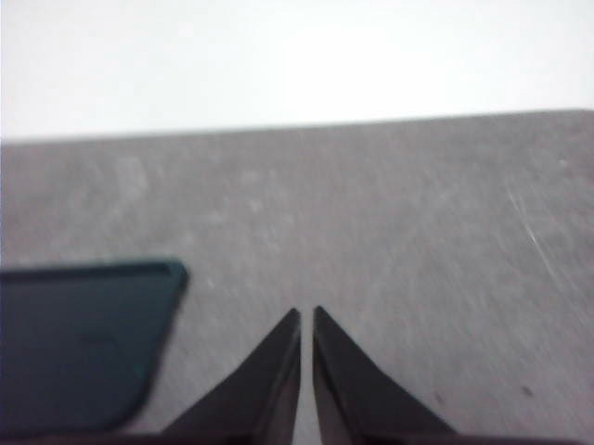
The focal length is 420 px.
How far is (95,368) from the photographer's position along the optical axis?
0.903 ft

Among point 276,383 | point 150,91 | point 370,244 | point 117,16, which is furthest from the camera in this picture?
point 150,91

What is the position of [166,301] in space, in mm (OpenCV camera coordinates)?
(-107, 62, 325)

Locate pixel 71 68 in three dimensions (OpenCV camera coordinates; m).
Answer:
(-0.359, -0.237, 0.647)

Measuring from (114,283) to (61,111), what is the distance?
0.461 meters

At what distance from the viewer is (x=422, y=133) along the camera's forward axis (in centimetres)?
64.6

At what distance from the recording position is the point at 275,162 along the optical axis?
0.575 m

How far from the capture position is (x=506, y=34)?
0.632 m

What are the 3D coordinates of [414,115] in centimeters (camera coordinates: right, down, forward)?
(18.1, -17.5, 69.1)

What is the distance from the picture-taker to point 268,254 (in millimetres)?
385

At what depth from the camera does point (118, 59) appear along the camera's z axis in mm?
643

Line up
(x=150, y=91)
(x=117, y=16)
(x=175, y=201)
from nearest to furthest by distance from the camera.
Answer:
1. (x=175, y=201)
2. (x=117, y=16)
3. (x=150, y=91)

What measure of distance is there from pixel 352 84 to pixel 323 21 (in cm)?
10.2

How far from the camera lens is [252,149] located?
623 millimetres

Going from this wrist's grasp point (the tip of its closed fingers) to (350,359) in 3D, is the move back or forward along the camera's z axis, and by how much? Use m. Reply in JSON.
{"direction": "back", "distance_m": 0.033}

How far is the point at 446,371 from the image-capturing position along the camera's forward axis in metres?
0.261

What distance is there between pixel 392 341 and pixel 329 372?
8.27 inches

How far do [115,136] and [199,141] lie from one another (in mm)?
154

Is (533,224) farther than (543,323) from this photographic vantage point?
Yes

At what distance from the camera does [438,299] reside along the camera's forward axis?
0.319 m

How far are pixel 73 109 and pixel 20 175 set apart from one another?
0.155 meters

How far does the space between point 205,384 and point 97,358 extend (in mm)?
79

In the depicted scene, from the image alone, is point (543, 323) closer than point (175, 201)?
Yes

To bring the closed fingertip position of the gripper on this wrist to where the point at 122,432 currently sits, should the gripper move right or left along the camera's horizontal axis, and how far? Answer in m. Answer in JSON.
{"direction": "left", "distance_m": 0.105}

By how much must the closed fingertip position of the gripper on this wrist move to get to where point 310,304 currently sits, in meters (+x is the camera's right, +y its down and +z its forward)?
(0.004, 0.035, 0.199)

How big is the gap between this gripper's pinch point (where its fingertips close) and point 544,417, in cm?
18.7

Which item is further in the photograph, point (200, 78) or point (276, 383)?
point (200, 78)
